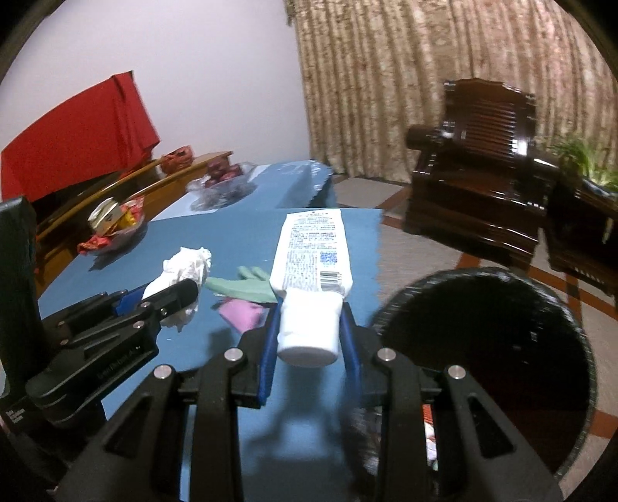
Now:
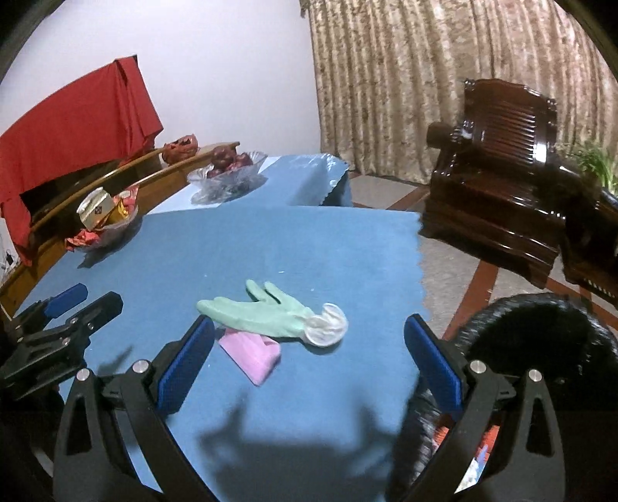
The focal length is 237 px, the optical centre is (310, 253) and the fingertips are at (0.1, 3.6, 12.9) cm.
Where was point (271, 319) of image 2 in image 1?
[258, 290]
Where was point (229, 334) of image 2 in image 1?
[225, 302]
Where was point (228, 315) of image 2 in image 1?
[225, 287]
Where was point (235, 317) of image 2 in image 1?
[230, 288]
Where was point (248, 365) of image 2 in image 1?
[237, 322]
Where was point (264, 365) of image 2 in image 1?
[250, 321]
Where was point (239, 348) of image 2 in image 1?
[232, 311]
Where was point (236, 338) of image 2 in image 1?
[230, 304]
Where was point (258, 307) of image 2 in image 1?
[247, 282]
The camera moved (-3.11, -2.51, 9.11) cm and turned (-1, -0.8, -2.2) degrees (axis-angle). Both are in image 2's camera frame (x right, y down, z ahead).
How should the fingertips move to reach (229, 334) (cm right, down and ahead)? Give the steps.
In image 1: (225, 302)
Lens distortion: too large to triangulate
Depth by eye ≈ 23.2 cm
Right of the camera ≈ -8.6 cm
Down from the camera ≈ 8.7 cm
From the fingertips = (right, down, depth) − fingertips = (-8.6, 8.7, 23.2) − (0.1, 3.6, 12.9) = (-8.7, 5.1, 10.3) cm
Would the fingertips close on that exact spot? no
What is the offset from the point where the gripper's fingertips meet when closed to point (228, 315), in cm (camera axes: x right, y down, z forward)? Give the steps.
In image 1: (225, 287)
Lens distortion: small
With the camera's turn undone = (225, 287) rotated by (1, 0.8, 2.2) degrees = (228, 279)
Disparity in y = 279 − 315 = -36 px
Pixels from centre = 279 − 253 = 26 px
Depth = (focal length × move down − pixels from centre × move ahead) ÷ disparity = (237 × (-2.51) − 26 × 9.11) ÷ (-36) = (-594.87 − 236.86) ÷ (-36) = -831.73 ÷ (-36) = 23.1 cm
Right of the camera ≈ -8.5 cm
Down from the camera ≈ 6.5 cm
From the fingertips = (right, down, depth) − fingertips = (-8.5, 6.5, 23.1) − (0.1, 3.6, 12.9) = (-8.6, 2.9, 10.2) cm
Would the fingertips close on that exact spot? no
